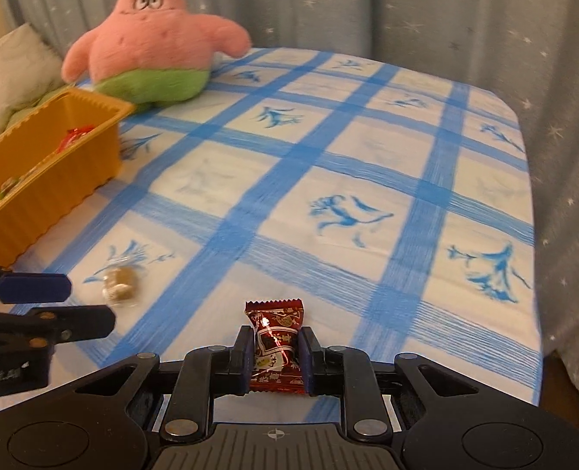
1. Which sits closer to the camera, the point at 477,145 or the orange tray at pixel 43,192, in this frame?
orange tray at pixel 43,192
2. depth from camera for the point at 276,402
(in millimeters)
147
3. How far away from the viewer does the point at 455,170 sit, in millimeters?
262
4. Can you tell me which is farther away, the point at 497,353 or the point at 308,347?
point at 497,353
5. Which is the more distant of the point at 388,311 and the point at 66,266?
point at 66,266
